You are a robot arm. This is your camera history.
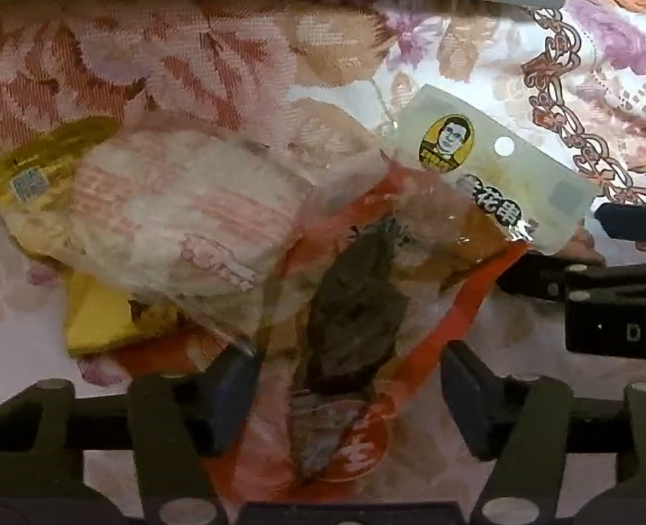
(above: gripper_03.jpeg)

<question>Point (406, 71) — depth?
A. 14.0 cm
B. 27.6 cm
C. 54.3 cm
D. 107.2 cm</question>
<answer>B</answer>
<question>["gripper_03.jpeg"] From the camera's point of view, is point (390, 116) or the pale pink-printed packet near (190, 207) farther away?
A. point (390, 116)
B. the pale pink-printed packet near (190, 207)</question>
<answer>A</answer>
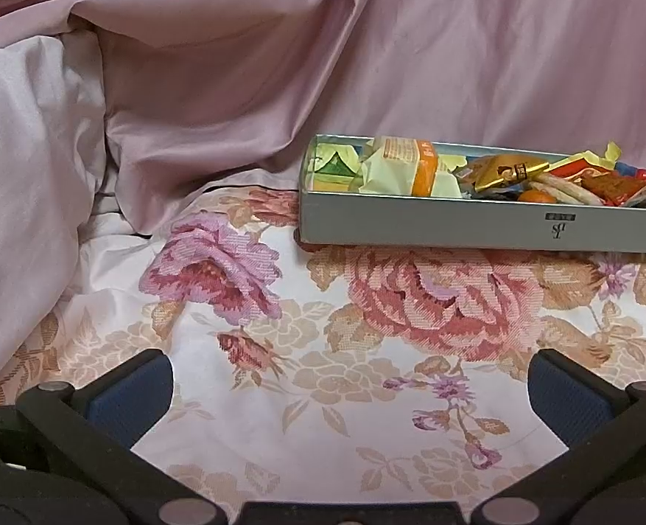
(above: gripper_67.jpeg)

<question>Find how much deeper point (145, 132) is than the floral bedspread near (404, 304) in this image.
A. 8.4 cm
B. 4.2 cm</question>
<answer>A</answer>
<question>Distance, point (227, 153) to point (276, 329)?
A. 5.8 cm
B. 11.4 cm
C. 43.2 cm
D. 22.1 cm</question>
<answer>D</answer>
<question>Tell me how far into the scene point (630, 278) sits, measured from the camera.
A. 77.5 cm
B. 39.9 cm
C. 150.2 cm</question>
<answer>B</answer>
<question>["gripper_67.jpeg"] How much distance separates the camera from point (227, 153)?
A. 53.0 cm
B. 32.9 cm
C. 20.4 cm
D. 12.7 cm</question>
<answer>A</answer>
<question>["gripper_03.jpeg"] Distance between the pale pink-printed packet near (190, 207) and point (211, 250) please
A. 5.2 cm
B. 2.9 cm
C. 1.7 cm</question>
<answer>C</answer>
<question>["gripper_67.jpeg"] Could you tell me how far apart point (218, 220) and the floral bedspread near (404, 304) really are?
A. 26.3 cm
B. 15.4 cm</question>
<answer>B</answer>
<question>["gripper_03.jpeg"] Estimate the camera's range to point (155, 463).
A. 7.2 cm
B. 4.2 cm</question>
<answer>A</answer>
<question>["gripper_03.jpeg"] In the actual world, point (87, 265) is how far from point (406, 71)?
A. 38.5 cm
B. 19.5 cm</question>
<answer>B</answer>
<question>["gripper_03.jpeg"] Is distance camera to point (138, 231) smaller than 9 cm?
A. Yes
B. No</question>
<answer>B</answer>
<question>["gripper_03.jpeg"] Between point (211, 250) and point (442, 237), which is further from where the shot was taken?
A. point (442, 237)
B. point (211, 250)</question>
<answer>A</answer>
